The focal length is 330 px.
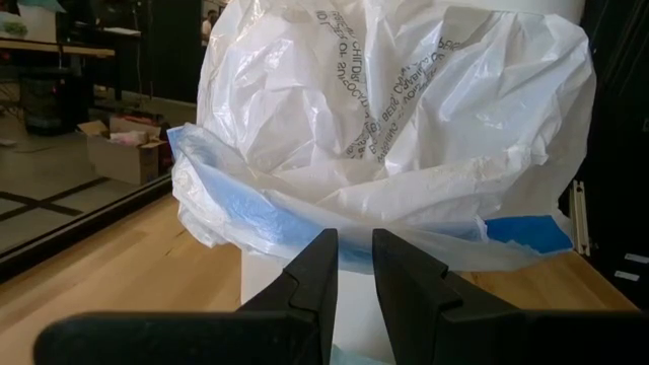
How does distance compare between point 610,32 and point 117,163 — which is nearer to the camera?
point 610,32

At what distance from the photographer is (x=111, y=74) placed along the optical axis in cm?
412.1

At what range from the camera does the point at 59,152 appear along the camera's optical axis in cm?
277.0

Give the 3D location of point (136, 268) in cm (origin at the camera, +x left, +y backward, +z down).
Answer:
(21.0, -35.9, 9.1)

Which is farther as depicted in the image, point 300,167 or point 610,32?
point 610,32

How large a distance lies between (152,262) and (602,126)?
809mm

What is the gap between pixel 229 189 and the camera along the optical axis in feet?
0.434

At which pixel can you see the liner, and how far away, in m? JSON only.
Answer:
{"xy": [406, 91], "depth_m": 0.157}

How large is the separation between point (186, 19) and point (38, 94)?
7.017ft

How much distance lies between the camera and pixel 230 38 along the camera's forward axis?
16.9 cm

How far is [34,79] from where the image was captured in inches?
119.84

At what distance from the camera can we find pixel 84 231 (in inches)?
15.56

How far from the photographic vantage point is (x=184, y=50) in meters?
4.589

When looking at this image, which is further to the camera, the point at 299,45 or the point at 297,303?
the point at 299,45

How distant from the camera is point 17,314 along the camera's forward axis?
0.279 m

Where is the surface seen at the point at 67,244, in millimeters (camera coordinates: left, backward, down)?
(295, -370, 68)

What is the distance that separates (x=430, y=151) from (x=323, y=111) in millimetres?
53

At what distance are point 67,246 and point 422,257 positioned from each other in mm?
432
